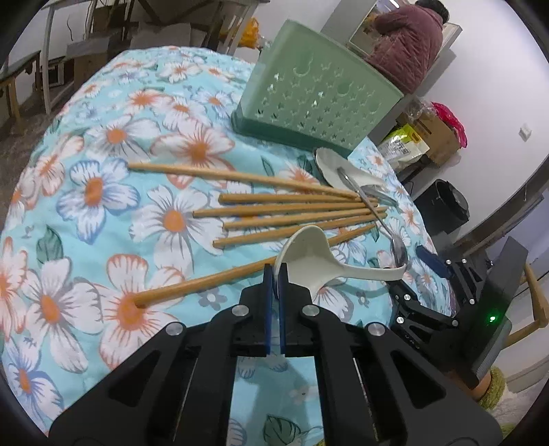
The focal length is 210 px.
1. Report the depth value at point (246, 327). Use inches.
2.8 in
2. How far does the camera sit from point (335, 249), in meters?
0.182 m
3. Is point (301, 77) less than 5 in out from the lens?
no
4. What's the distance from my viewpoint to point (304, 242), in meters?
0.137 m
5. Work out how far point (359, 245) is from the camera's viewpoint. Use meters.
0.201 m
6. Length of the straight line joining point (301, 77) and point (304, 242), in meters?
0.165 m
